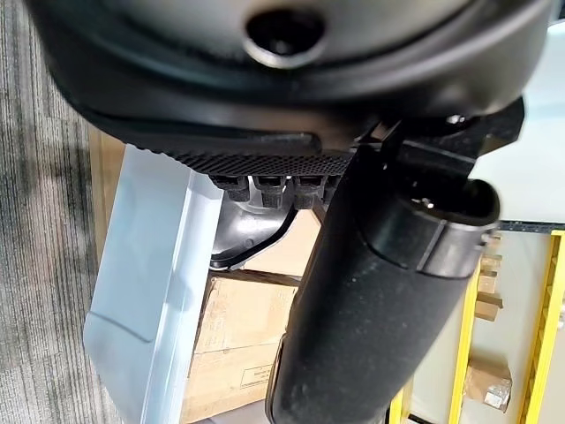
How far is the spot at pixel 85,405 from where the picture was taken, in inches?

22.3

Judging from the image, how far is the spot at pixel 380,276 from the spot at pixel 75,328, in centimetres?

69.2

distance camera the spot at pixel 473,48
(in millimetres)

41

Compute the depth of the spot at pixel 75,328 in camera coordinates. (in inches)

21.0

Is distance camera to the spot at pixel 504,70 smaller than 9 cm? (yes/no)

yes

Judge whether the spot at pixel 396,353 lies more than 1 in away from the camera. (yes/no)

yes

